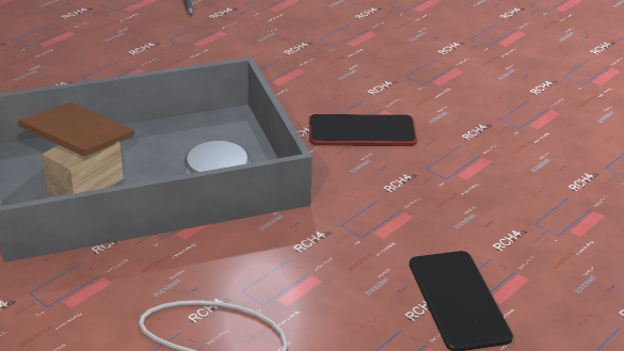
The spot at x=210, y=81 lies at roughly 1.52 meters from the camera.
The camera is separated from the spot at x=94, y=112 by 1.43 meters.
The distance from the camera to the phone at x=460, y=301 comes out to 1.22 meters.
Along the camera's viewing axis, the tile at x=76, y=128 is 1.37 meters out.
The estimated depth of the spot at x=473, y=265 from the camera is 1.28 meters.
